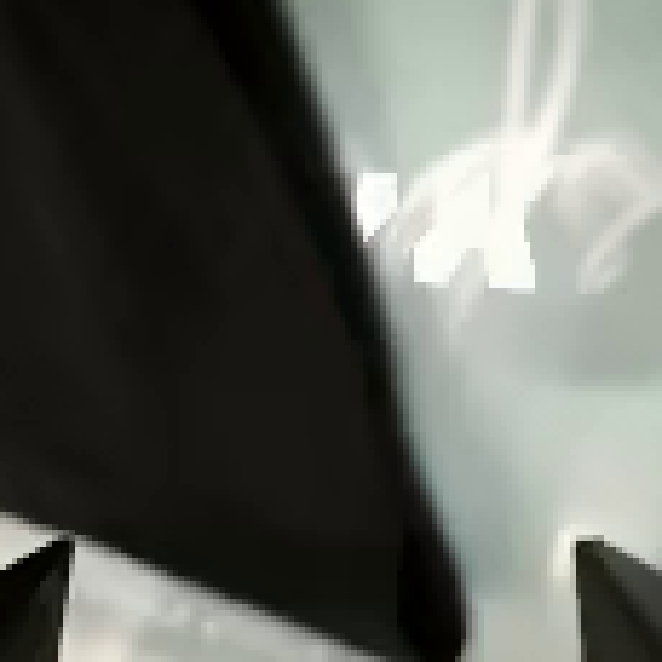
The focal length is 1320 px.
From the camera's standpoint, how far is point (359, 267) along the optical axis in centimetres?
20.5

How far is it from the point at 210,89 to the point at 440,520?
9.0cm

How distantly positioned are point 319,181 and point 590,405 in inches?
2.08

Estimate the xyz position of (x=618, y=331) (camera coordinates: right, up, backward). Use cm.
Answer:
(4.0, 0.0, -18.6)

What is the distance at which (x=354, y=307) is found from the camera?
0.694 feet

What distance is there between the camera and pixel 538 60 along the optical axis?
0.535 feet

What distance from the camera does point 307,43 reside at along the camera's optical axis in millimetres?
181

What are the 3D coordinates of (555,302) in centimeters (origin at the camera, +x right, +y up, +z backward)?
(3.2, 0.4, -18.8)

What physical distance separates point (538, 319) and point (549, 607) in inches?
2.74

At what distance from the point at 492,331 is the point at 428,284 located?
0.46 inches

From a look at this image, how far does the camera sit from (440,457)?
0.226 metres

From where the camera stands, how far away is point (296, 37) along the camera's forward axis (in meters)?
0.181

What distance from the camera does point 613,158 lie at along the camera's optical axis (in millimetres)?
167

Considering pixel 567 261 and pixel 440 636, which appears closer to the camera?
pixel 567 261

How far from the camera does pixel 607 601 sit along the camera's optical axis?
17.9cm

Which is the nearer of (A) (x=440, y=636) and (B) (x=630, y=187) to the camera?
(B) (x=630, y=187)

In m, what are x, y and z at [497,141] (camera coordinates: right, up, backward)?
(0.022, 0.025, -0.175)

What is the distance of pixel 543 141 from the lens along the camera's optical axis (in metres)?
0.171

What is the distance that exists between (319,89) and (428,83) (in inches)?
0.72

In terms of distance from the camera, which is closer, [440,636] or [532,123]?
[532,123]
